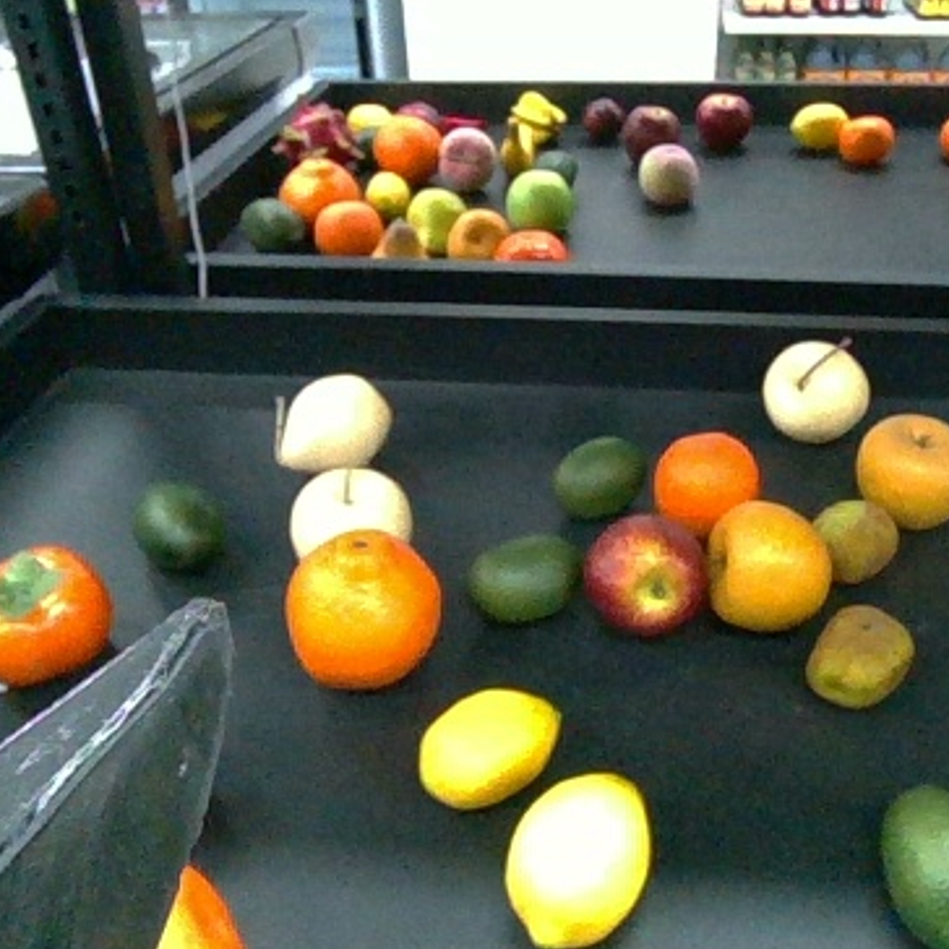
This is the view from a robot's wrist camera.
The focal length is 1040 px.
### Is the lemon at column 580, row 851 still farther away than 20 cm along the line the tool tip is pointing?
Yes

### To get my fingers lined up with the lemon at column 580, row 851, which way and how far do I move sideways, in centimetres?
1.1 cm left to line up with the lemon at column 580, row 851.

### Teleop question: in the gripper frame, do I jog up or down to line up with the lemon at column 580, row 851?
To aim directly at the lemon at column 580, row 851, the end effector must shift, in its own frame, down.

